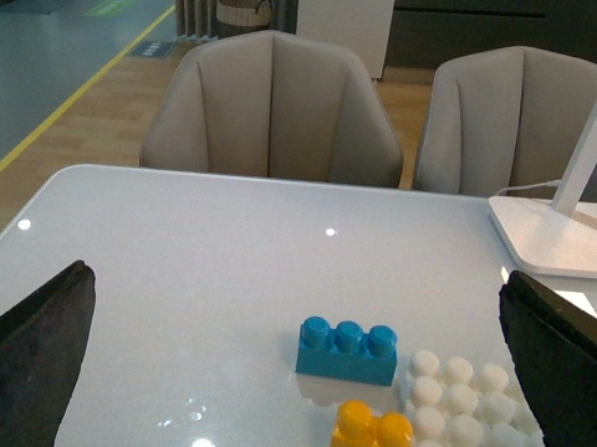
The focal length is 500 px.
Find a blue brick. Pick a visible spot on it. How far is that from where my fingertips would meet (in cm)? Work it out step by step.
Where the fingertips would meet: at (292, 282), depth ~ 10.2 cm
Blue brick: at (342, 352), depth ~ 47.5 cm
Forward = object depth - fingertip depth = 47.5 - 10.2 = 37.3 cm
Right of the fingertips ~ 8.1 cm
Down from the fingertips ~ 14.6 cm
Total distance = sqrt(forward**2 + right**2 + down**2) = sqrt(37.3**2 + 8.1**2 + 14.6**2) = 40.9 cm
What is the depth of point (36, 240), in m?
0.696
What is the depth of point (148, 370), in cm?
51.0
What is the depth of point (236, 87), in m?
0.912
